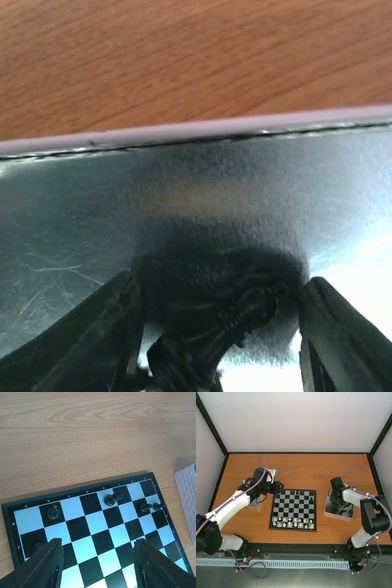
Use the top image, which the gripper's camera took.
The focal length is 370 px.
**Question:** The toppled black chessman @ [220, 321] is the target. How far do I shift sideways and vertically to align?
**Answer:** 0.0 inches left, then 0.4 inches down

